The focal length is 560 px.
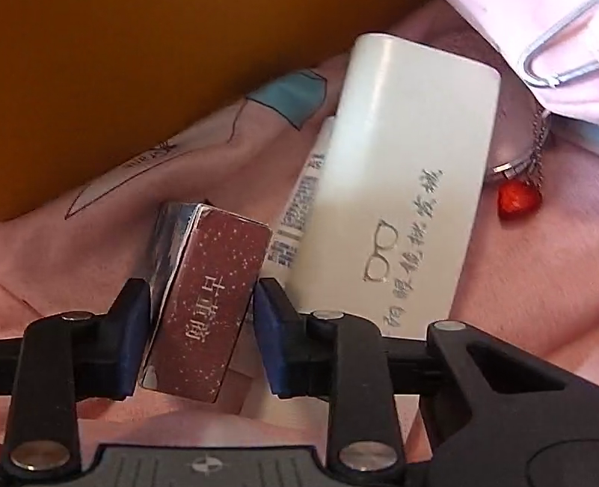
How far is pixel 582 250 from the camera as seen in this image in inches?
8.13

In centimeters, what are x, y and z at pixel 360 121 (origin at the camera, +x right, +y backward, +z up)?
(2.3, -19.7, 4.3)

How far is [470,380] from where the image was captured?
0.082 m

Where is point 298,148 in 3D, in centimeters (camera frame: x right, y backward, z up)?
(0.0, -23.6, 4.0)

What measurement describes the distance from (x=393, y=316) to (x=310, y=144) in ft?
0.284

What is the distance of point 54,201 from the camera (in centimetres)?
22.5

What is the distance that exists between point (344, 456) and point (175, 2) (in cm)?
16.8

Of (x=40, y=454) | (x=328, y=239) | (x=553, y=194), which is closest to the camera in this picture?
(x=40, y=454)

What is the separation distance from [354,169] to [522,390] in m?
0.121

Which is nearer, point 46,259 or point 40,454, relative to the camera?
point 40,454

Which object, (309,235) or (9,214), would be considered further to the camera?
(9,214)

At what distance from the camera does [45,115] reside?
7.55 inches

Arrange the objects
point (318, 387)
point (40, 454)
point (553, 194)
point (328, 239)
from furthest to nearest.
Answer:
point (553, 194)
point (328, 239)
point (318, 387)
point (40, 454)

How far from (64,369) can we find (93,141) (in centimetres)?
15.5

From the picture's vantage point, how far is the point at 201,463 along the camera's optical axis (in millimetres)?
63

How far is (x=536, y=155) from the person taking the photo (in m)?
0.219

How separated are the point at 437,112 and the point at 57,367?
0.520 ft

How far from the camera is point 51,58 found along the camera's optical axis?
0.173 metres

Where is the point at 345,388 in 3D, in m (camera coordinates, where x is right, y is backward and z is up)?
(0.007, -0.083, -0.022)

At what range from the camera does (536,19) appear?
16.6 cm

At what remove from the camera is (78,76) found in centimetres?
18.5

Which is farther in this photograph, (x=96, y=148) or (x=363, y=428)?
(x=96, y=148)
